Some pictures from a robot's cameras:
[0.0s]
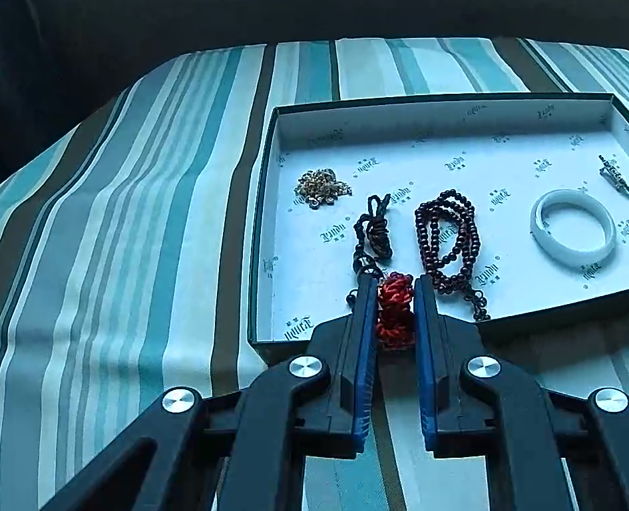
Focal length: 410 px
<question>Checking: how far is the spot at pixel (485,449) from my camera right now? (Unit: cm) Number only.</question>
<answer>6.5</answer>
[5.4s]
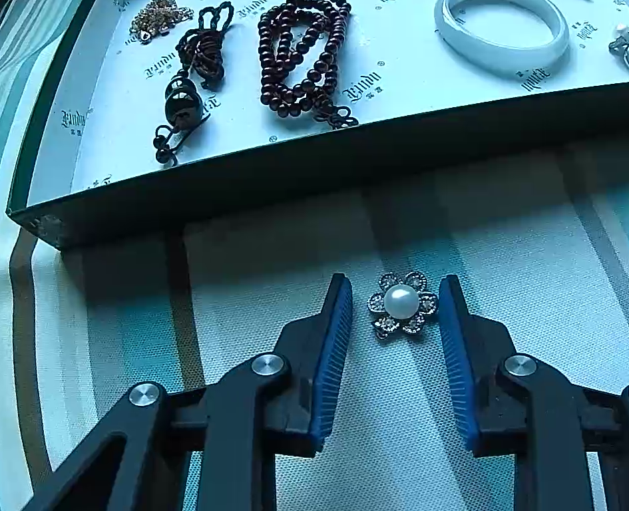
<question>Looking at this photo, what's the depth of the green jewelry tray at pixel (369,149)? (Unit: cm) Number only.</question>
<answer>12.1</answer>
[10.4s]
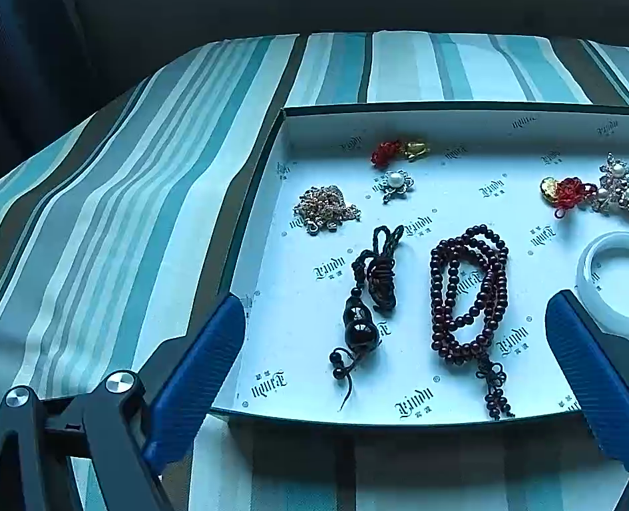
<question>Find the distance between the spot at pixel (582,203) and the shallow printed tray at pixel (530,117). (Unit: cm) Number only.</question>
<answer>7.4</answer>
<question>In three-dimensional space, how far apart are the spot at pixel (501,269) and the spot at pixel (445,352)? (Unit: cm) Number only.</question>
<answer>5.7</answer>
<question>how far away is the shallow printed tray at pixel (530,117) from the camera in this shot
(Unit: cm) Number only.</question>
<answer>24.9</answer>
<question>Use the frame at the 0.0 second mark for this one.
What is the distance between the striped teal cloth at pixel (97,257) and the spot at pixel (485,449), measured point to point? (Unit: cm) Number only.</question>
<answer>31.6</answer>
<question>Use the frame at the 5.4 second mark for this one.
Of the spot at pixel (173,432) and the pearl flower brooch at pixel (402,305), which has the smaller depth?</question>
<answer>spot at pixel (173,432)</answer>
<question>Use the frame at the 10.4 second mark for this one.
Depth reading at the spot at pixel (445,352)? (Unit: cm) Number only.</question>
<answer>18.6</answer>
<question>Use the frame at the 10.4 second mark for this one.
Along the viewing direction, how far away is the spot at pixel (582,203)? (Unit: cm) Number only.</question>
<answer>22.5</answer>
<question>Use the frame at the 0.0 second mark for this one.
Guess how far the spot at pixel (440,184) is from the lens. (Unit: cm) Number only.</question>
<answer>30.2</answer>
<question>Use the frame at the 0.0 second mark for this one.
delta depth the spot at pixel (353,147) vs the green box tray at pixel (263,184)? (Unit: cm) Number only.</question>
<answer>5.6</answer>
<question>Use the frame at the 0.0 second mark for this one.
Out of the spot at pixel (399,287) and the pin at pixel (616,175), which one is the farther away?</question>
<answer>pin at pixel (616,175)</answer>
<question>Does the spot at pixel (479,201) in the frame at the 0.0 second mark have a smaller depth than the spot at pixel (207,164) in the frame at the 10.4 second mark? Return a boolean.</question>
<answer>True</answer>
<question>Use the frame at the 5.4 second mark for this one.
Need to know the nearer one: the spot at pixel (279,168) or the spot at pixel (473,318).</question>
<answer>spot at pixel (473,318)</answer>
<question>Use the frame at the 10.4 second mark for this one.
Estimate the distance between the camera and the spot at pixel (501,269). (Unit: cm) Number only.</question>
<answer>20.3</answer>
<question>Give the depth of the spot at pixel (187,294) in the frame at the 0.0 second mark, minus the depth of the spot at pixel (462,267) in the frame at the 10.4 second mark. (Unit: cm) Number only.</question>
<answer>5.4</answer>
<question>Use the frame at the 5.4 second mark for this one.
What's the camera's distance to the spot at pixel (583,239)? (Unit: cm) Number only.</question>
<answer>12.3</answer>
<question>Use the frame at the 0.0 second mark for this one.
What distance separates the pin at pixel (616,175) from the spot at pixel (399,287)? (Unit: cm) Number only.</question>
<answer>27.9</answer>
